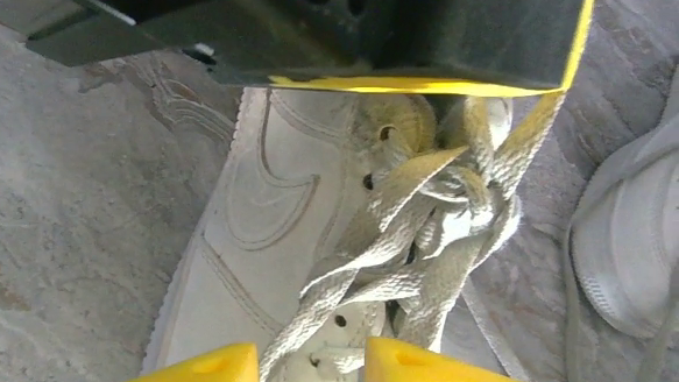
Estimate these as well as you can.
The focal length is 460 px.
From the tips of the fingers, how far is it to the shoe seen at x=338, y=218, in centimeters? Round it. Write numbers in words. Four centimetres
